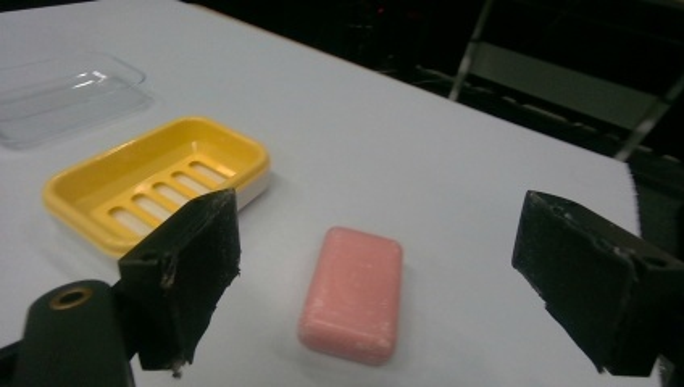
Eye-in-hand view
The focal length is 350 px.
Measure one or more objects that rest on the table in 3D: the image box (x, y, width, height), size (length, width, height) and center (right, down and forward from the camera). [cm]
pink soap bar: [298, 227, 104, 137]; [7.2, 5.0, 3.0]; [0.7, 6.1, 21.0] cm

